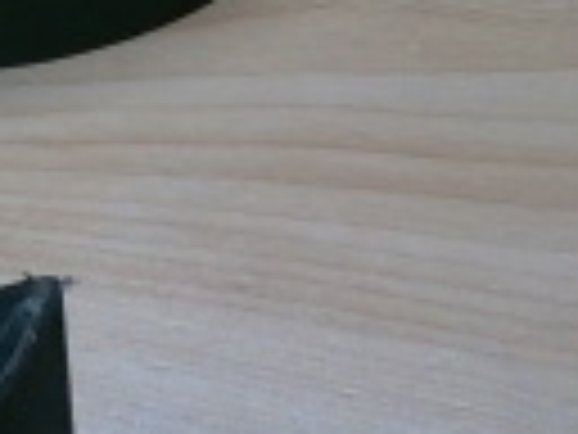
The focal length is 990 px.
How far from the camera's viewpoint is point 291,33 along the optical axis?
20.9 centimetres

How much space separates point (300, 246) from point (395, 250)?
16mm

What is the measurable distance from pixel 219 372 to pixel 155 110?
0.066 meters

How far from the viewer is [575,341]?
14.6cm

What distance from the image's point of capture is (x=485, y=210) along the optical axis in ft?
0.549

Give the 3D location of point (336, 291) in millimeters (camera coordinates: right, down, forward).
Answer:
(8, 12, 158)

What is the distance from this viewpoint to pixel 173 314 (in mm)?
159

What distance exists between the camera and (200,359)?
15.1 centimetres

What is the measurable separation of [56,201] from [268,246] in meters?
0.042

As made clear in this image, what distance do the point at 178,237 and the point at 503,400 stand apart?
6.3cm

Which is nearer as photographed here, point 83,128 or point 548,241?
point 548,241

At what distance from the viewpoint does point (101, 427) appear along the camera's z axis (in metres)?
0.145

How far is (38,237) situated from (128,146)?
0.086ft

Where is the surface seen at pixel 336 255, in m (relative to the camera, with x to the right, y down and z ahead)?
(0.008, 0.007, 0.164)

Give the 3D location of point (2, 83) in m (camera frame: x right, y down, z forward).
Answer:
(-0.059, -0.027, 0.208)

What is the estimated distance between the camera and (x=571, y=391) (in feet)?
0.460

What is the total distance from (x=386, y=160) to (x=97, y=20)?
0.071 m

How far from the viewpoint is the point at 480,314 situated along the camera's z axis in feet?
0.498

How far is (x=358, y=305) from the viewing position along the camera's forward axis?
15.6 cm
